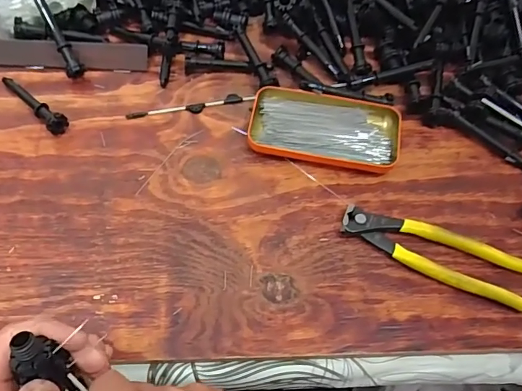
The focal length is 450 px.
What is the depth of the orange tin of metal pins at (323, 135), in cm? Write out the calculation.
Edge pixels: (250, 116), (400, 142)
Real size ≈ 14.9 cm
Size in the image = √((400 - 250)² + (142 - 116)²) = 152 px
Distance from the camera = focal length · real size / size in the image = 450 · 14.9 / 152 = 44.1 cm
